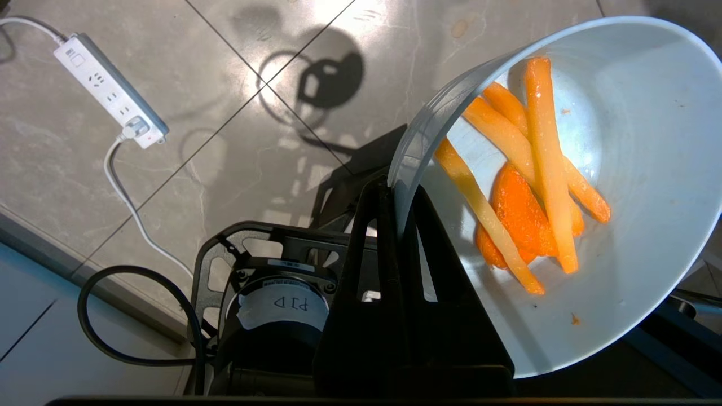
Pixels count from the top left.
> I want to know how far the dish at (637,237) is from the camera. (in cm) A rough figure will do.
approx. 13 cm
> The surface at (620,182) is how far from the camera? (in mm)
approx. 135 mm
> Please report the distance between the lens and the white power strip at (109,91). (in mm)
approx. 670 mm
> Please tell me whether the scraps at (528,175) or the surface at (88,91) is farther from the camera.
the surface at (88,91)
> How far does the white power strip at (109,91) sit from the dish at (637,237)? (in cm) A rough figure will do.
approx. 81 cm
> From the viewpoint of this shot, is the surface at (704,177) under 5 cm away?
no
